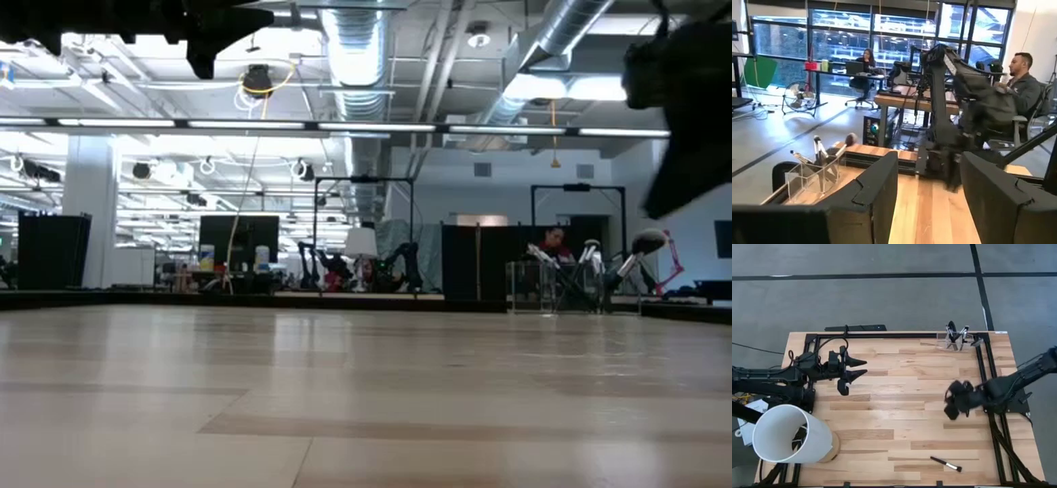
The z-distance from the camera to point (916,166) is 0.7 m.
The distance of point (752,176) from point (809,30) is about 3.5 m.
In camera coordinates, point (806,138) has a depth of 3.1 m.
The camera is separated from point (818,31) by 4.6 m.
